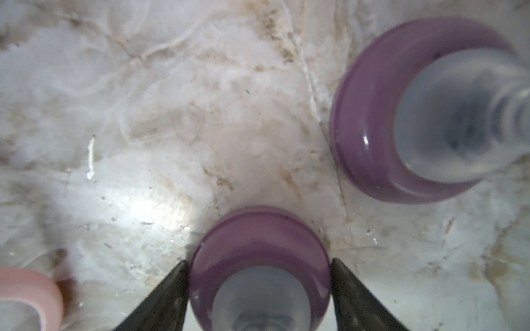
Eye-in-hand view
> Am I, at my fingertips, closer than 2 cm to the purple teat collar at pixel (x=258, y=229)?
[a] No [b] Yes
[a]
